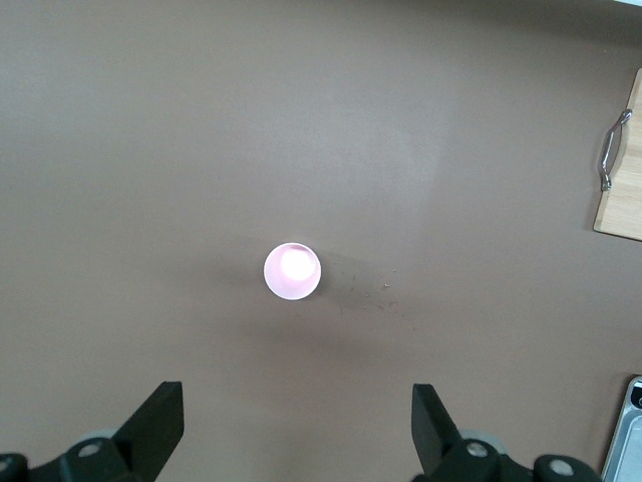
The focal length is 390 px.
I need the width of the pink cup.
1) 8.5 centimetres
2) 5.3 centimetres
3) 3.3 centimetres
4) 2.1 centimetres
1) 8.5 centimetres
